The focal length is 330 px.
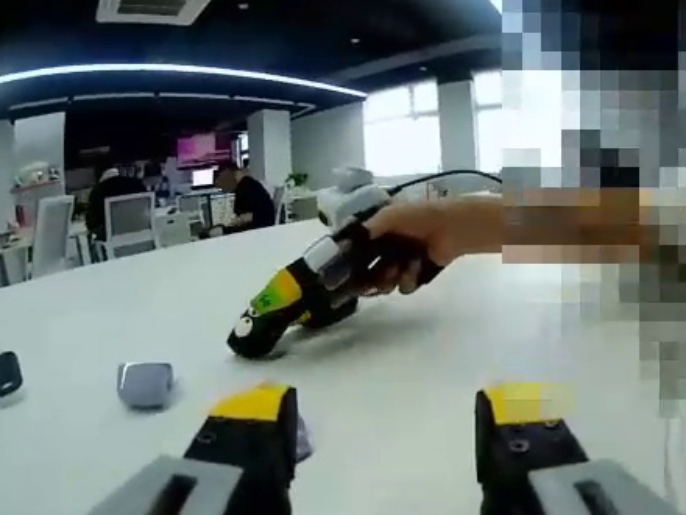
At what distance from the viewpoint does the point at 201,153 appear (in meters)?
2.984

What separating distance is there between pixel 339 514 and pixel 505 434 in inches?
4.78

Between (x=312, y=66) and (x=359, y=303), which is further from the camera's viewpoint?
(x=312, y=66)

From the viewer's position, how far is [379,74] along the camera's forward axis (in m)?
4.433

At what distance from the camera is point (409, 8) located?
2520mm

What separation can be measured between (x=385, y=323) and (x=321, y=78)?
16.458 feet

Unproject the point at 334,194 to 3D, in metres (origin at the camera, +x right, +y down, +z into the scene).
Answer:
(-0.010, -0.067, 0.346)

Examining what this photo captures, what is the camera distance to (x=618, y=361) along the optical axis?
0.682ft

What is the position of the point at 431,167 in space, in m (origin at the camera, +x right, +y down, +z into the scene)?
(1.369, -1.405, 4.899)

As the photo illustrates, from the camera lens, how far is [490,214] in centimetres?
29.2

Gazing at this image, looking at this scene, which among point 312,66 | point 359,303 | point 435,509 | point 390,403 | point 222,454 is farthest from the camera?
point 312,66

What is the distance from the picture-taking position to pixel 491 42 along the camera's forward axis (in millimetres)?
3157

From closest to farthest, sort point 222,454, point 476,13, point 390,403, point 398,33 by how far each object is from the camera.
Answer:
point 222,454
point 390,403
point 476,13
point 398,33

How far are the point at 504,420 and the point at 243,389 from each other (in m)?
0.237

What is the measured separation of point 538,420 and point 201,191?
3.488 m

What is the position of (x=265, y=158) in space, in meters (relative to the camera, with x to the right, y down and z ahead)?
(-1.442, -1.774, 5.718)

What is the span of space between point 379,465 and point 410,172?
527.7 centimetres

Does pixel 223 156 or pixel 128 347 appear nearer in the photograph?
pixel 128 347

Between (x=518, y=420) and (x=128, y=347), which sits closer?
(x=518, y=420)

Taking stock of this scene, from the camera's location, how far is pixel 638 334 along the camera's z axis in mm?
232

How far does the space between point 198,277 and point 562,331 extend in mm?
629

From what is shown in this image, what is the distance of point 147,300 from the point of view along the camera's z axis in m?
0.497

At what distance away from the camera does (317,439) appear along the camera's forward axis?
20.2cm
